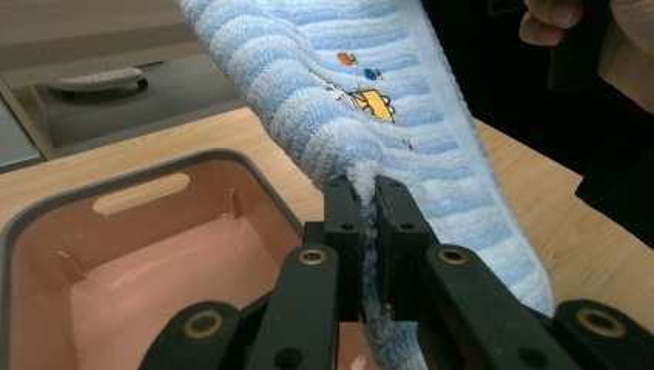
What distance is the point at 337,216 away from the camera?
0.085m

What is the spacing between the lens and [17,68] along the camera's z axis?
3.514ft

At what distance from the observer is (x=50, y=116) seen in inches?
60.04

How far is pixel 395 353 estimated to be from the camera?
3.78 inches

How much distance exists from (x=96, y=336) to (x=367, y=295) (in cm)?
28.9

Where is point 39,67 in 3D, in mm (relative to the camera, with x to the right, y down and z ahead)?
(-956, -392, 1103)

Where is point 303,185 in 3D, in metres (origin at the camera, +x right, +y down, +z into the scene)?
(-0.031, 0.001, 0.429)

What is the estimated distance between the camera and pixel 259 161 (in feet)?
1.516

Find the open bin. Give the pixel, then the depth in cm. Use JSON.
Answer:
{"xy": [139, 255], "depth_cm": 33.6}

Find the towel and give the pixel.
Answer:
(401, 131)

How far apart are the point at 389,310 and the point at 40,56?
4.786ft

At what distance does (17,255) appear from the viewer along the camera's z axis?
0.796ft

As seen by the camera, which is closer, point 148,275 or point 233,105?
point 148,275

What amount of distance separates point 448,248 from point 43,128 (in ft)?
5.710

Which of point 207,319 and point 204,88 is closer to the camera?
point 207,319

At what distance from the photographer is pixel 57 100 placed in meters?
1.622

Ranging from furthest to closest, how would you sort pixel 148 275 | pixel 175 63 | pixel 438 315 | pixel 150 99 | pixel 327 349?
pixel 175 63
pixel 150 99
pixel 148 275
pixel 438 315
pixel 327 349

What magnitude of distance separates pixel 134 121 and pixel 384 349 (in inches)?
68.24

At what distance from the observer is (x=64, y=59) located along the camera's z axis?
1131mm
